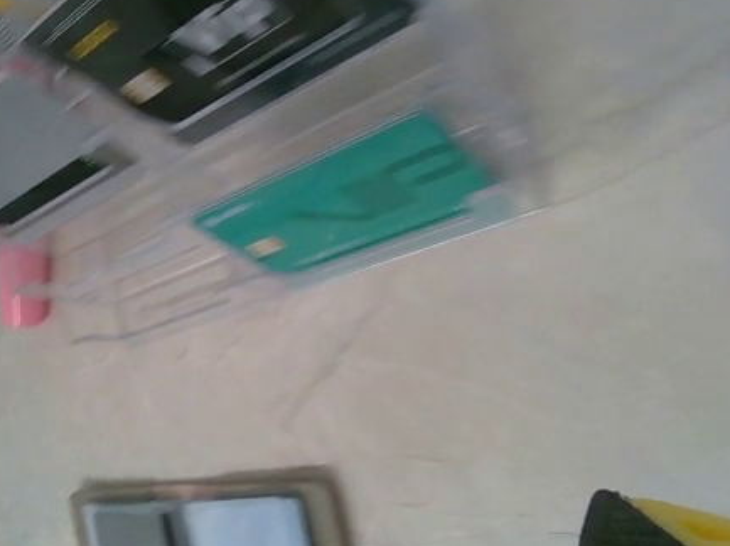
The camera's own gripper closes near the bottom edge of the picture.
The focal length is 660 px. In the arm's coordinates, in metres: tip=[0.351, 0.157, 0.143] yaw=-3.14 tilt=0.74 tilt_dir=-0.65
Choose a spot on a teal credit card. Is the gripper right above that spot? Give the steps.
Teal credit card: pixel (403, 179)
Going straight down, the gripper lands at: (545, 387)
Gap right in the picture ≈ -0.029 m
Gap up in the picture ≈ 0.062 m
Picture right, in the arm's axes = (cos(yaw), sin(yaw)) = (cos(-3.14), sin(-3.14)) = (-1.000, -0.002)
Picture up, in the arm's axes = (-sin(yaw), cos(yaw)) = (0.002, -1.000)
Move = gap right · picture right + gap up · picture up = -0.029 · (-1.000, -0.002) + 0.062 · (0.002, -1.000) = (0.029, -0.062) m
New position = tip + move = (0.351, 0.157) + (0.029, -0.062) = (0.380, 0.095) m
Distance to move = √(0.029² + (-0.062)²) = 0.068 m
Lined up (within 0.02 m)? 0.068 ≥ 0.02, so no
